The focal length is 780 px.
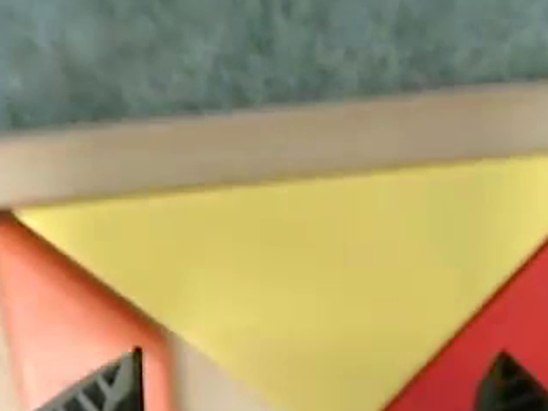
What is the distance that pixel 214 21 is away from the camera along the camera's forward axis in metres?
0.12

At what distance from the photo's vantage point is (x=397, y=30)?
0.12 metres

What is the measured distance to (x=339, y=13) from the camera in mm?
123

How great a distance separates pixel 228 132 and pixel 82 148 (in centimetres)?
2.3

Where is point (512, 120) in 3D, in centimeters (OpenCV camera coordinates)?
(3.7, -1.3, 12.6)

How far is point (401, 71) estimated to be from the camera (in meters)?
0.13

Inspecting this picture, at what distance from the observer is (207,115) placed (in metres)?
0.13

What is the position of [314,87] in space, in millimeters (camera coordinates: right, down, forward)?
(6, -18, 126)

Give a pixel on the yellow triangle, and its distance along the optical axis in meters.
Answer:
(337, 271), 0.131 meters

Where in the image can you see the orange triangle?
(85, 375)

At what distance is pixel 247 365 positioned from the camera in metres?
0.13

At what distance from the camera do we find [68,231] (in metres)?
0.12

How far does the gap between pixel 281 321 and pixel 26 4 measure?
6.5 cm

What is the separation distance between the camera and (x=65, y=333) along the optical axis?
0.13 meters
